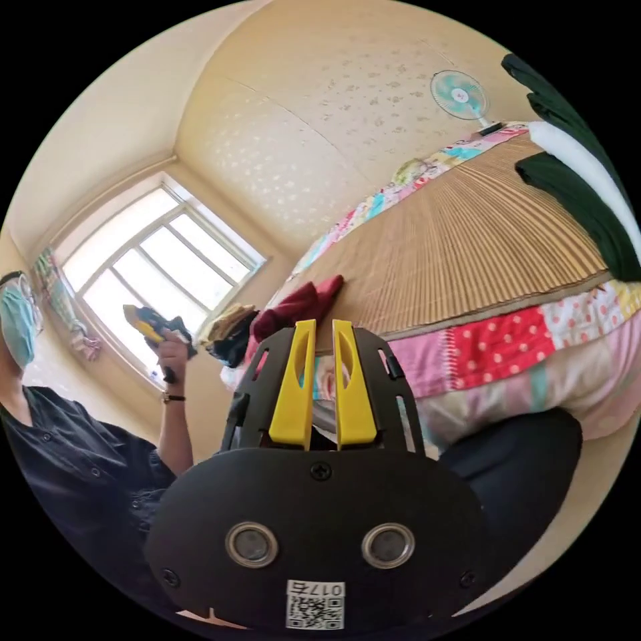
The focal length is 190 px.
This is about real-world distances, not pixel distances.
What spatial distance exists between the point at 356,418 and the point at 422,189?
1.018 metres

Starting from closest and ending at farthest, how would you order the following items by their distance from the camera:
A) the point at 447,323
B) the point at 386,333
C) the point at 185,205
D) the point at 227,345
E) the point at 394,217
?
the point at 447,323
the point at 386,333
the point at 394,217
the point at 227,345
the point at 185,205

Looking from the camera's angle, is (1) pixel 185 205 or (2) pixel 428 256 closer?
(2) pixel 428 256

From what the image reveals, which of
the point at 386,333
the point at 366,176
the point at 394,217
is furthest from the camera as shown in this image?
the point at 366,176

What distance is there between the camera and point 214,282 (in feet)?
6.608

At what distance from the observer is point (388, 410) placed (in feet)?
0.219

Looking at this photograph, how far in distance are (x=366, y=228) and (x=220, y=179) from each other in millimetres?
2343

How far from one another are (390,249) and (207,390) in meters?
1.916

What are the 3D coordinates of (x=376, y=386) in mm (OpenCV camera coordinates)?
(24, 25, 76)

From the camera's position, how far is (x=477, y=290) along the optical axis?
197mm

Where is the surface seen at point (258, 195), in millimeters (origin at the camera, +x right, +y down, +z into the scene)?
(-773, -1609, 1908)

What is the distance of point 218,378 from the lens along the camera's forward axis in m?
1.688

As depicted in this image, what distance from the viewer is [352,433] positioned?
0.060 meters

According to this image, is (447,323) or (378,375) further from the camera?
(447,323)

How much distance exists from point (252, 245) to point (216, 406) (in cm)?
193.3

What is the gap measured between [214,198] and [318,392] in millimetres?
2822

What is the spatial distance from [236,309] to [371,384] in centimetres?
108.1

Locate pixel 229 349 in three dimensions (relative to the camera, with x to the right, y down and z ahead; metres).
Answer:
(-0.522, 0.125, 0.985)

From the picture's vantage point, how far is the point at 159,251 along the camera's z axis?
1.622m

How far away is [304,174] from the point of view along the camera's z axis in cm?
155.7

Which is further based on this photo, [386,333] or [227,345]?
[227,345]

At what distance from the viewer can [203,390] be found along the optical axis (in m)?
1.573

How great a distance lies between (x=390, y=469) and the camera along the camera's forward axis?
44 millimetres
